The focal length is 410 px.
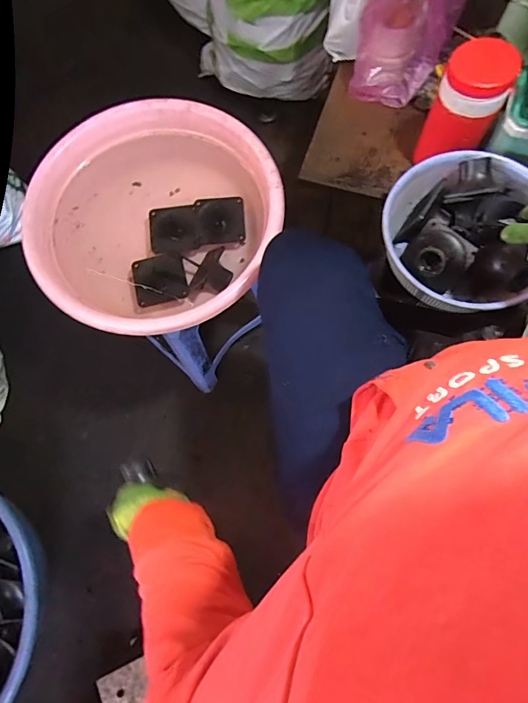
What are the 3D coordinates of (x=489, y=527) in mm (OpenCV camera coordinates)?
(69, 54, 127)

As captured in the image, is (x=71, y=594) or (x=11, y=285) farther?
(x=11, y=285)

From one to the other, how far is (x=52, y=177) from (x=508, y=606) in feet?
2.720

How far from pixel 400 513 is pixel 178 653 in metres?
0.239

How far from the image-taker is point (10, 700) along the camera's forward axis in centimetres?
82.6

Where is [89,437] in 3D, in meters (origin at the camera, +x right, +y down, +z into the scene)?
(-0.461, 0.228, 1.095)

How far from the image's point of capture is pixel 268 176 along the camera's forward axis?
687 millimetres

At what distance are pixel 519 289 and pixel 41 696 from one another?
136.9 cm

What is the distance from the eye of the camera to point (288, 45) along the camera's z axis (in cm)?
113.6

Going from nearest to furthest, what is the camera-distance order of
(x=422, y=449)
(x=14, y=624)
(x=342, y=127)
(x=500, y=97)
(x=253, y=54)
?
(x=422, y=449) < (x=500, y=97) < (x=342, y=127) < (x=14, y=624) < (x=253, y=54)

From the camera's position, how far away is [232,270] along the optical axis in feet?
2.563

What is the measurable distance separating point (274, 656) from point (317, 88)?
4.951 ft

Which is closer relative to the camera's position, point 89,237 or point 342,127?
point 89,237

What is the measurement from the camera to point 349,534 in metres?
0.169

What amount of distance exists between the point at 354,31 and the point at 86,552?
53.03 inches

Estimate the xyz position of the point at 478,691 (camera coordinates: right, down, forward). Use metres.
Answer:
(0.046, 0.073, 0.089)

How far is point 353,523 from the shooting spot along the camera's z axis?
17.3cm

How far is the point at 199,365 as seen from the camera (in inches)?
37.35

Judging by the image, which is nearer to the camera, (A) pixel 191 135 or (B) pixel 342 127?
(A) pixel 191 135

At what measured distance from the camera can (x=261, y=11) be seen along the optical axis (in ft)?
3.407

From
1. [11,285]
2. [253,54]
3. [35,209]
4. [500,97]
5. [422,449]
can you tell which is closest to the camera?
[422,449]

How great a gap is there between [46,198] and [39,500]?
0.782 metres

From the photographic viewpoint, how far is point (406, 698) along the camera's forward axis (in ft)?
0.314
